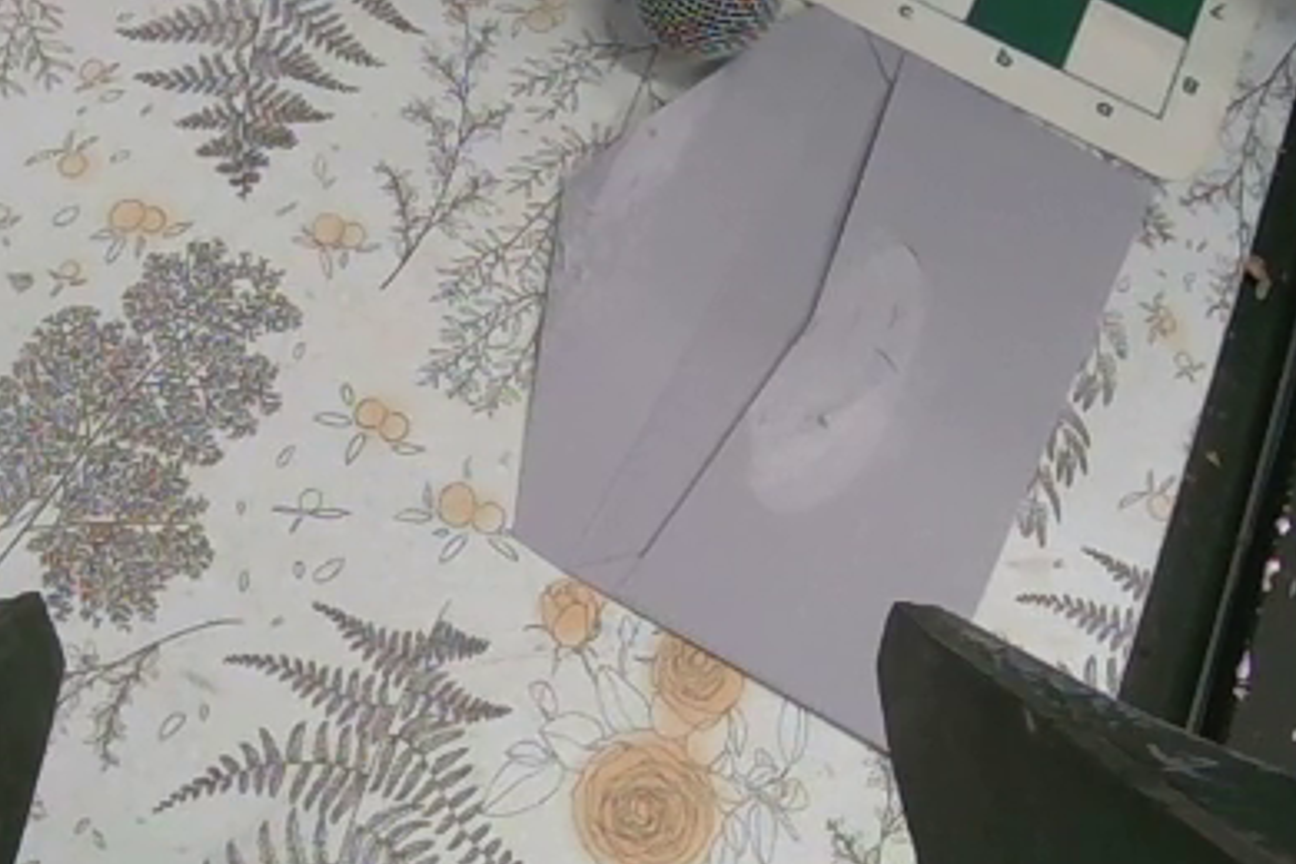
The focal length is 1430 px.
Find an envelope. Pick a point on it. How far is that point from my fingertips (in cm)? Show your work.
Where the fingertips would meet: at (454, 638), depth ≈ 14.9 cm
Envelope: at (845, 240), depth ≈ 45.2 cm
Ahead = object depth − fingertip depth = 45.2 − 14.9 = 30.3 cm
Right of the fingertips ≈ 11.9 cm
Down from the fingertips ≈ -8.7 cm
Total distance = √(ahead² + right² + down²) = √(30.3² + 11.9² + (-8.7)²) = 33.7 cm
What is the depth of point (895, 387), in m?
0.44
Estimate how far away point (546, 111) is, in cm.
45.7
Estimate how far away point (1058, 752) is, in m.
0.10
